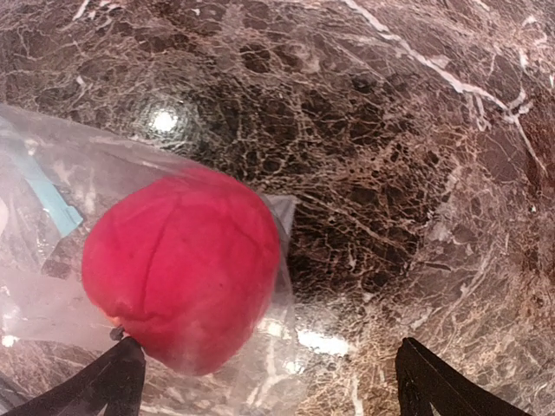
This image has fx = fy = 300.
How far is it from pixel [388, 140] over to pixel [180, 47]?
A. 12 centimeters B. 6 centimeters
A
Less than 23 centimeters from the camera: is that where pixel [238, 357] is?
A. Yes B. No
A
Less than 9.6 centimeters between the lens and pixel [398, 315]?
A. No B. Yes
A
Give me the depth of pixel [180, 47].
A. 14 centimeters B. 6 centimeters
A
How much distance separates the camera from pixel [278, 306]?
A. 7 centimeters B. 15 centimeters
B
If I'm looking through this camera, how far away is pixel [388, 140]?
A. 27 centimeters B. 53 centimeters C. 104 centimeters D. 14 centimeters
D
